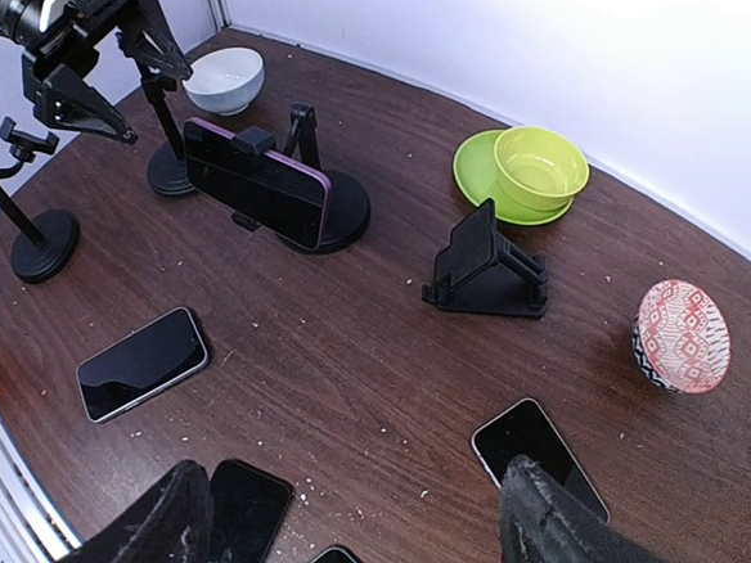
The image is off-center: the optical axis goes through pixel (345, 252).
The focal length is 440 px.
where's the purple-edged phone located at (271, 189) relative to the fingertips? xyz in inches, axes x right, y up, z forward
[-2.3, 4.0, 9.4]
